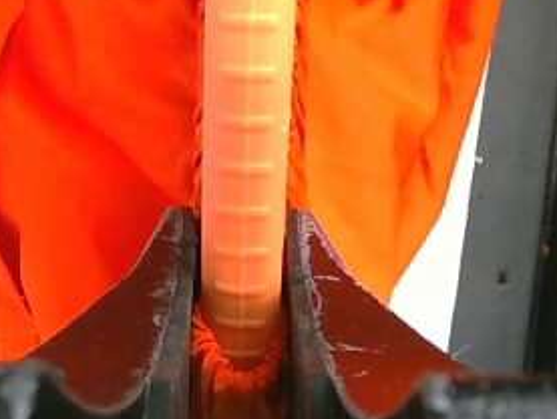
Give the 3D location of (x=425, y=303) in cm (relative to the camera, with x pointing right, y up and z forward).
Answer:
(5.3, -3.4, 29.2)

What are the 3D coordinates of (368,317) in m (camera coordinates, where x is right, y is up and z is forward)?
(0.011, -0.013, 0.096)

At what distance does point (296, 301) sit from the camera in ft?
0.335

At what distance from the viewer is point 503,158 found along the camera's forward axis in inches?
12.15

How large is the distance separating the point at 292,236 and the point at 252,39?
0.037m

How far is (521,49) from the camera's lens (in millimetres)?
313

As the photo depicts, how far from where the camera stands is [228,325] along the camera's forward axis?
118 millimetres

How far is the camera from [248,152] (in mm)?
110

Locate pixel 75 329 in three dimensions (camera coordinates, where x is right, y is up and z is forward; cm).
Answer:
(-2.4, -1.4, 9.2)

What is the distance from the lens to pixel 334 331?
0.301 ft

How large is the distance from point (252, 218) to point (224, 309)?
15 millimetres

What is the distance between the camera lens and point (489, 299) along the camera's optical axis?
0.304 meters

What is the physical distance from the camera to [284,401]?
0.390 ft

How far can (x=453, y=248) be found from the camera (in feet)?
0.968
